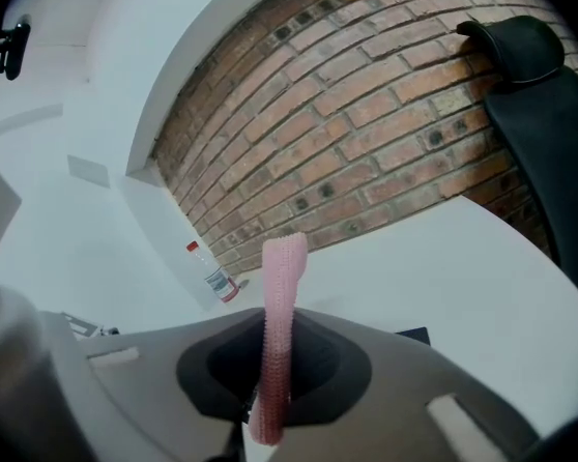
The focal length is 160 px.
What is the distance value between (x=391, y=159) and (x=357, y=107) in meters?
0.14

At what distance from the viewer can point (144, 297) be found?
44.2 cm

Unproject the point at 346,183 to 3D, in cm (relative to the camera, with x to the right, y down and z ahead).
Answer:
(14.1, -11.6, 36.6)

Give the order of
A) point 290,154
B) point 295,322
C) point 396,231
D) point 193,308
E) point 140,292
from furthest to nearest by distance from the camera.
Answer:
point 193,308
point 140,292
point 290,154
point 396,231
point 295,322

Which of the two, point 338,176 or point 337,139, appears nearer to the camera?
point 337,139

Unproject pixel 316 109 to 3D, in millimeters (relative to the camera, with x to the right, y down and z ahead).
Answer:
(67, -284, 311)

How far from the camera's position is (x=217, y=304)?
0.52 metres

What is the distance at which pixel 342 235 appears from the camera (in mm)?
429

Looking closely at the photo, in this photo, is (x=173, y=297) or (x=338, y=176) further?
(x=173, y=297)

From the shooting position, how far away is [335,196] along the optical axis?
1.280ft

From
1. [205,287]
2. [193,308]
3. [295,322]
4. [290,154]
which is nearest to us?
[295,322]

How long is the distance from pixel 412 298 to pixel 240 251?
22.12 inches

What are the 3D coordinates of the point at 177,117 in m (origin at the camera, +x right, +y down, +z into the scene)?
(-0.409, -0.429, 0.430)

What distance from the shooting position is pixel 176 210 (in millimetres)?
626

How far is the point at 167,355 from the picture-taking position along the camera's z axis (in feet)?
0.12

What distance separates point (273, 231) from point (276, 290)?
420mm

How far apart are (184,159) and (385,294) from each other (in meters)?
0.73

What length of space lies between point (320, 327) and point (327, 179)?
36.6 centimetres

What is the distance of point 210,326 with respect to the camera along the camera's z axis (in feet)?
0.20

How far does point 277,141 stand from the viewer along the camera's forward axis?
376 millimetres

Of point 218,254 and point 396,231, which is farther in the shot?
point 218,254

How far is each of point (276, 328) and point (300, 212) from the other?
38.2cm

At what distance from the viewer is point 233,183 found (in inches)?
18.86
